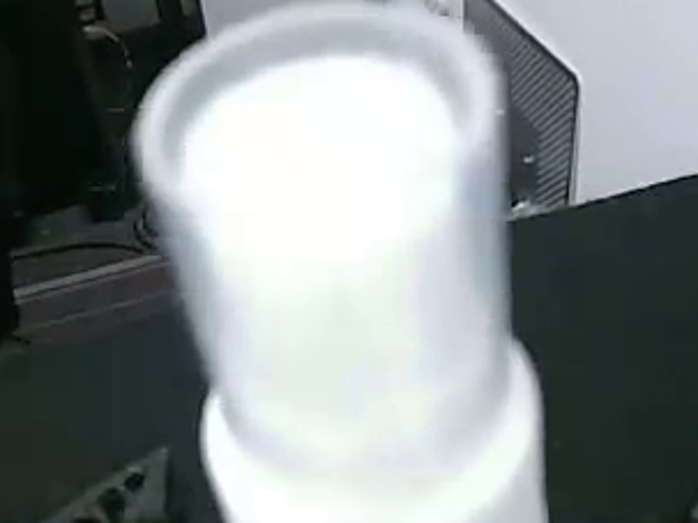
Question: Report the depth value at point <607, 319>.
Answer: 23.8 cm

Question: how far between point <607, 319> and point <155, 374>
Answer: 10.4 cm

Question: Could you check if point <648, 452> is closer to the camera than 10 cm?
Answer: No

